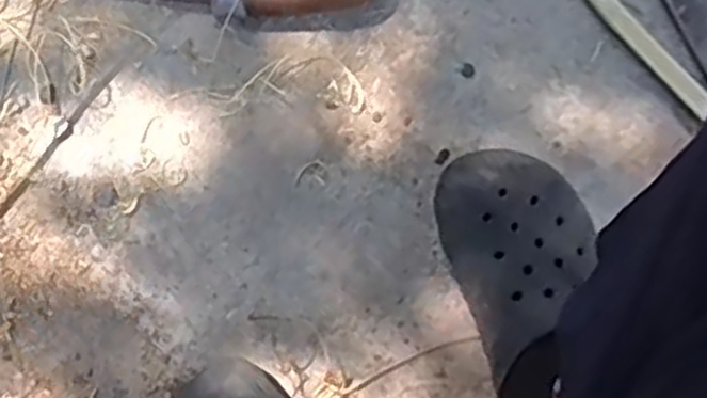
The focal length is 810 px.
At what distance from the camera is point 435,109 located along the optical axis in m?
0.759

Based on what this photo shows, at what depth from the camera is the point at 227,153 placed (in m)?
0.705

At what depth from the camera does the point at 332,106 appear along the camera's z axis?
2.412 feet

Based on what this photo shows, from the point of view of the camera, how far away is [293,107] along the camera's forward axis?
0.720 meters

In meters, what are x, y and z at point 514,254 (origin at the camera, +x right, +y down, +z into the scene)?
(0.122, 0.042, 0.697)

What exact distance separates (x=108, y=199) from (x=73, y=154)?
0.163ft

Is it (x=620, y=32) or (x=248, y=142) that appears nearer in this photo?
(x=248, y=142)

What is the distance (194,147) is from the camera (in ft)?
2.283

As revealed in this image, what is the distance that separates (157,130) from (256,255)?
0.454 feet

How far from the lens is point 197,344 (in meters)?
0.695

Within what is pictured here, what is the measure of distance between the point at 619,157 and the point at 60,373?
524mm

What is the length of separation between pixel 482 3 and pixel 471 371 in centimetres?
32.4

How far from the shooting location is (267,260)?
71.5 cm

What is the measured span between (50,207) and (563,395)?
41.7 centimetres

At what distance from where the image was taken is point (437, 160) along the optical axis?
2.490 feet

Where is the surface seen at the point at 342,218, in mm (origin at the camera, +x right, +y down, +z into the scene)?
(-12, 16, 729)

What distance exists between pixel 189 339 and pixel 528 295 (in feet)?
0.897

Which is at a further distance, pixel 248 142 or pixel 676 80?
pixel 676 80

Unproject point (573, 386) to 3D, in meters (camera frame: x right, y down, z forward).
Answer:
(0.142, 0.124, 0.613)

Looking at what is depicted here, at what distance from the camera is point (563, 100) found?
78.2cm
